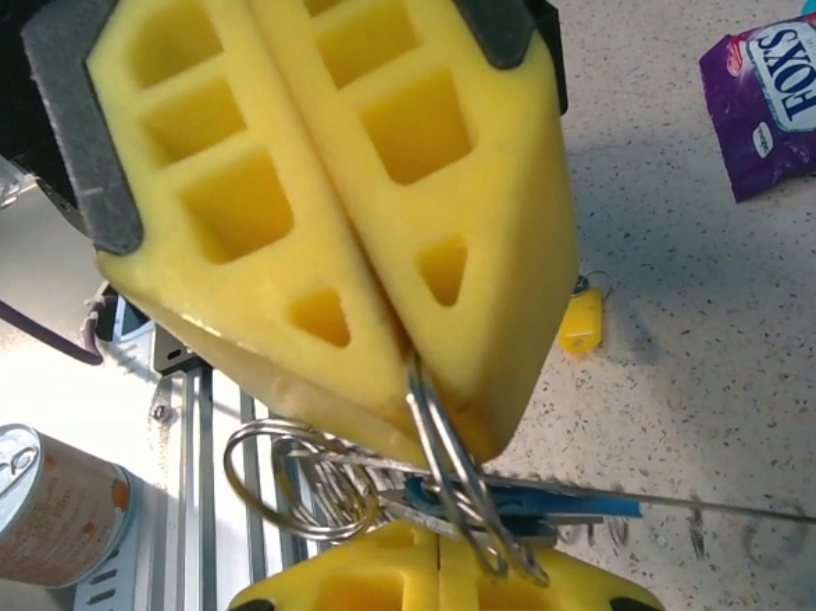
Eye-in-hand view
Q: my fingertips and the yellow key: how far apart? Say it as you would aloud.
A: Eight inches
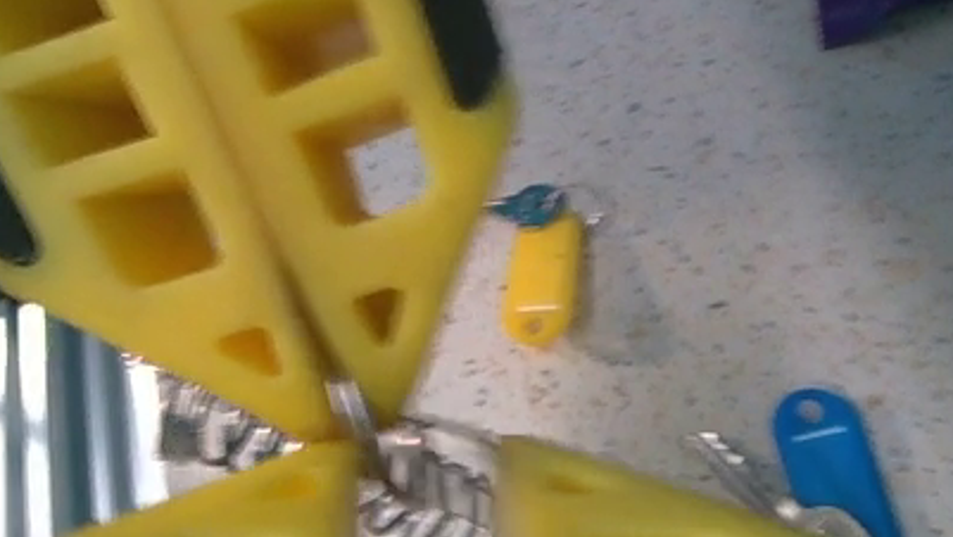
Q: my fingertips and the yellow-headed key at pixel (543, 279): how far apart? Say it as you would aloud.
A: Eight inches
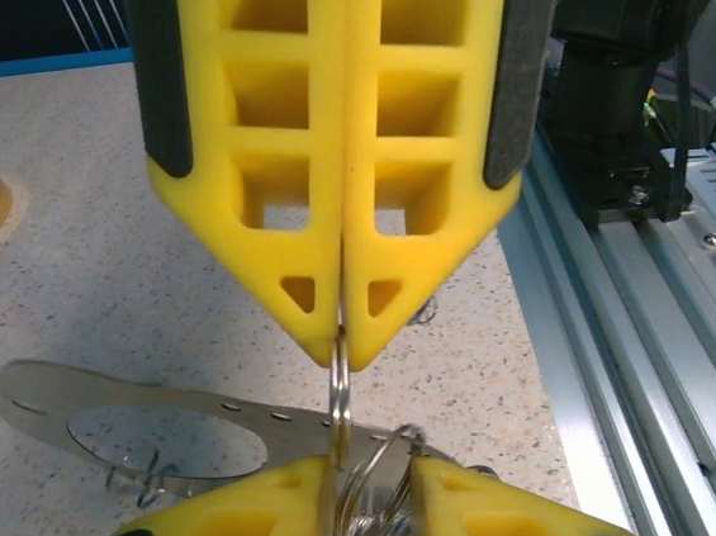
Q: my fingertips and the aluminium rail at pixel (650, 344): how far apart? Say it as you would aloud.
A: Nine inches
